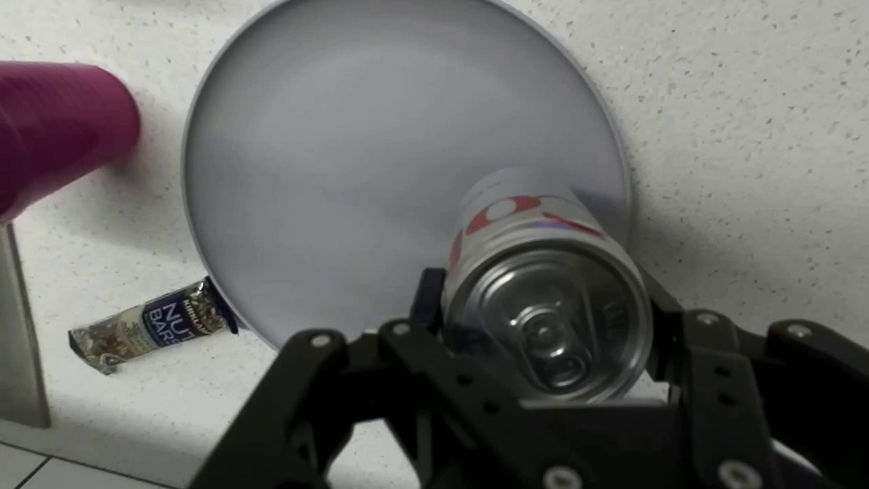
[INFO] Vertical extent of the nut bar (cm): 1.9
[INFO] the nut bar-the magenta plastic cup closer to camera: magenta plastic cup
